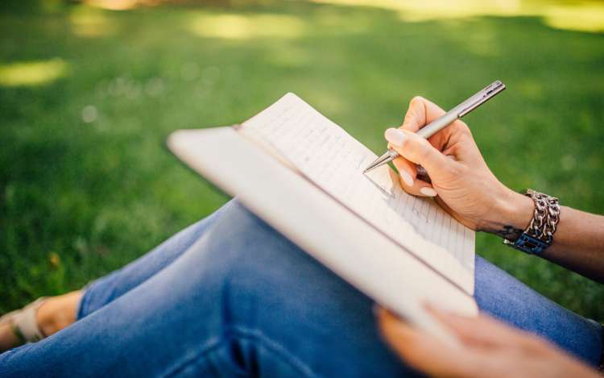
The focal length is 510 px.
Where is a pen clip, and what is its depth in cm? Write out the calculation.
Location: (482, 97)
Endpoints: (458, 115), (502, 83)
Apparent size = sqrt((502 - 458)**2 + (115 - 83)**2) = 54 px
Actual size ~ 4.5 cm
Distance = focal length * actual size / apparent size = 510 * 4.5 / 54 = 42.5 cm
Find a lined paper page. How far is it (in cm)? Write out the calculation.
Location: (363, 192)
Endpoints: (265, 110), (473, 269)
Apparent size = sqrt((473 - 265)**2 + (269 - 110)**2) = 262 px
Actual size ~ 18.1 cm
Distance = focal length * actual size / apparent size = 510 * 18.1 / 262 = 35.2 cm
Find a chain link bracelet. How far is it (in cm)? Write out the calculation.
Location: (539, 225)
Endpoints: (527, 252), (551, 196)
Apparent size = sqrt((551 - 527)**2 + (252 - 196)**2) = 61 px
Actual size ~ 4.8 cm
Distance = focal length * actual size / apparent size = 510 * 4.8 / 61 = 40.1 cm
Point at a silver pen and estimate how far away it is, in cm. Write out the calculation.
Location: (445, 120)
Endpoints: (363, 172), (502, 83)
Apparent size = sqrt((502 - 363)**2 + (172 - 83)**2) = 165 px
Actual size ~ 13.5 cm
Distance = focal length * actual size / apparent size = 510 * 13.5 / 165 = 41.7 cm
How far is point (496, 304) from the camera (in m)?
0.357
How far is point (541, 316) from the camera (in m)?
0.366
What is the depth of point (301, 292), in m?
0.309
